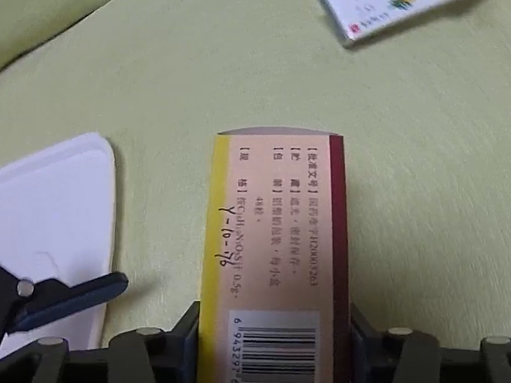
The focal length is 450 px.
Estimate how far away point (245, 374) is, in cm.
10.4
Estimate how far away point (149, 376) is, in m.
0.08
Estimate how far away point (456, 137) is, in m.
0.22
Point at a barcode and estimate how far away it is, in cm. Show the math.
Position in the image: (274, 345)
Edge pixels: (230, 369), (316, 371)
Apparent size = √((316 - 230)² + (371 - 369)²) = 86 px
True size ≈ 2.1 cm
Depth = focal length × true size / apparent size = 450 × 2.1 / 86 = 11.0 cm
